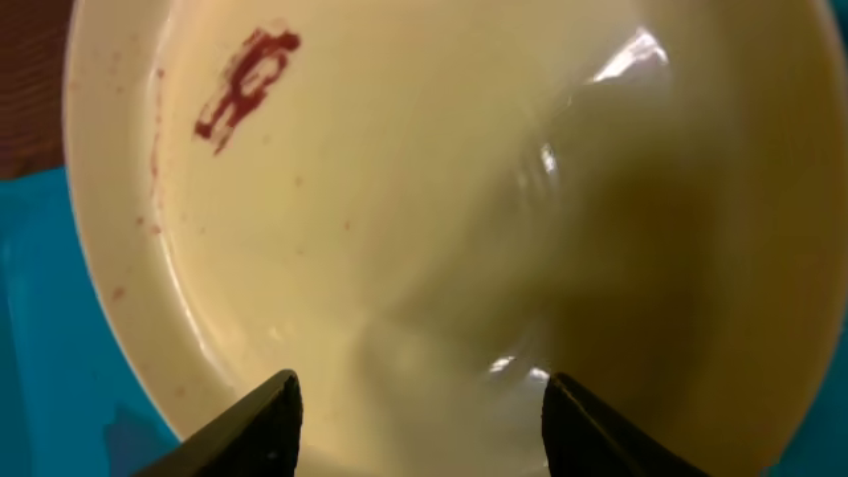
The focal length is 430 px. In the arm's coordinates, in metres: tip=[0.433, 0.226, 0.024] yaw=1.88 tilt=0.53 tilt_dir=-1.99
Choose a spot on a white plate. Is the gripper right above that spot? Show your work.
White plate: at (520, 192)
Where the gripper would land: (456, 356)
Offset right in the picture ≈ 0.016 m
Offset up in the picture ≈ 0.044 m
Picture right, in the arm's axes = (cos(yaw), sin(yaw)) = (cos(1.88), sin(1.88)) = (-0.304, 0.953)
Picture up, in the arm's axes = (-sin(yaw), cos(yaw)) = (-0.953, -0.304)
Move = offset right · picture right + offset up · picture up = 0.016 · (-0.304, 0.953) + 0.044 · (-0.953, -0.304) = (-0.047, 0.002) m
New position = tip + move = (0.433, 0.226) + (-0.047, 0.002) = (0.386, 0.228) m
Distance to move = √((-0.047)² + 0.002²) = 0.047 m
Lined up (within 0.02 m)? 0.047 ≥ 0.02, so no
